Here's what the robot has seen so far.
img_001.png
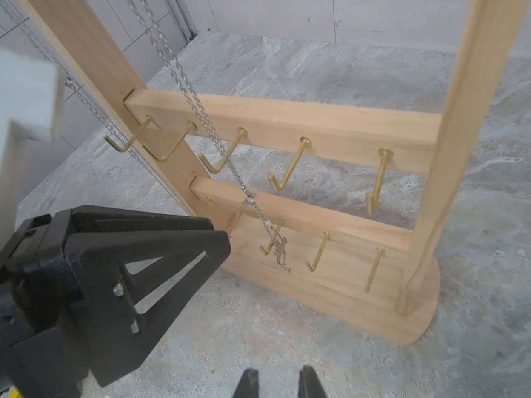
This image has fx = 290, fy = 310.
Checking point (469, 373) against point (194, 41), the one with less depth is point (469, 373).
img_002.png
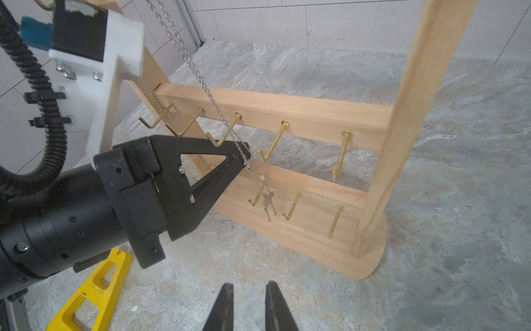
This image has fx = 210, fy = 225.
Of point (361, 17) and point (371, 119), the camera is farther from point (361, 17).
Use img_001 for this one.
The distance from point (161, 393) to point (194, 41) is 667 millimetres.
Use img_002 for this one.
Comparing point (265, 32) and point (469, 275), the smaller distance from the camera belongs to point (469, 275).
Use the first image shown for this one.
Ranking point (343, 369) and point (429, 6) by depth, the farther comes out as point (429, 6).
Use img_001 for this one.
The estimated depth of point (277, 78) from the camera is 506 millimetres.
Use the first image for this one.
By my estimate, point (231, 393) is 256 millimetres from the camera.
